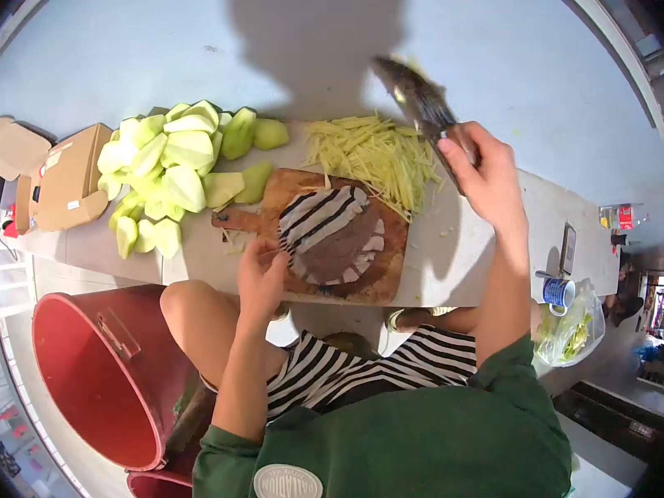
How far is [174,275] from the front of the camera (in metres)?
0.49

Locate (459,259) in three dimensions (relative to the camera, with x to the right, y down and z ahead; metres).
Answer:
(0.305, 0.025, 0.553)

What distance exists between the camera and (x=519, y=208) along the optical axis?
0.719 ft

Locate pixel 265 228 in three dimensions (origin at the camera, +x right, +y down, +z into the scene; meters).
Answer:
(-0.126, -0.039, 0.475)

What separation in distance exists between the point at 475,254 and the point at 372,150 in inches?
13.93

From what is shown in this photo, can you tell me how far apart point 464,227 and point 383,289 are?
259mm

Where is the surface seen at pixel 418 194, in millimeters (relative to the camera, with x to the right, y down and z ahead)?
(188, -117, 521)

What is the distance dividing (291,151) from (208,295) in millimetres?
333

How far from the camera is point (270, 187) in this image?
0.47m

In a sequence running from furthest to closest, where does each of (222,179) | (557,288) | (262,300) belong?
(557,288) > (222,179) > (262,300)

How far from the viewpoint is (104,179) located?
0.41 metres

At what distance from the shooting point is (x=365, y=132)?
46.0 centimetres

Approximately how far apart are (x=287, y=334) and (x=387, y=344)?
1.187ft

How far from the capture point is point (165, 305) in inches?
12.74

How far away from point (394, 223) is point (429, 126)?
0.813 feet

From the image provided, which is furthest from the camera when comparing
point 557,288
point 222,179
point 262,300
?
point 557,288

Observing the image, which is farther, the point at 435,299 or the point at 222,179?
the point at 435,299

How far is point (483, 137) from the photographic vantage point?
0.710 ft

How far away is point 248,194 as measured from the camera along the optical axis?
1.568ft

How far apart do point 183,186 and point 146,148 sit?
12.0 cm

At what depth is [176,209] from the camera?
0.42 m
